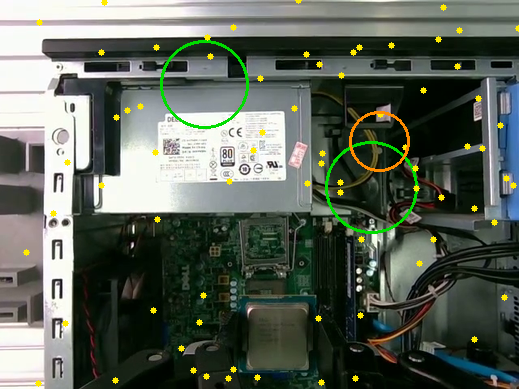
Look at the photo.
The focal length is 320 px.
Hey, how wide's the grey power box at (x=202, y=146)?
3.1in
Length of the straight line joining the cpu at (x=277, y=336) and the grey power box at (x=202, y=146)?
4.6in
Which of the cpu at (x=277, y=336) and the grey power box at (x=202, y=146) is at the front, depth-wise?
the cpu
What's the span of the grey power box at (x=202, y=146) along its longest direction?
4.5in
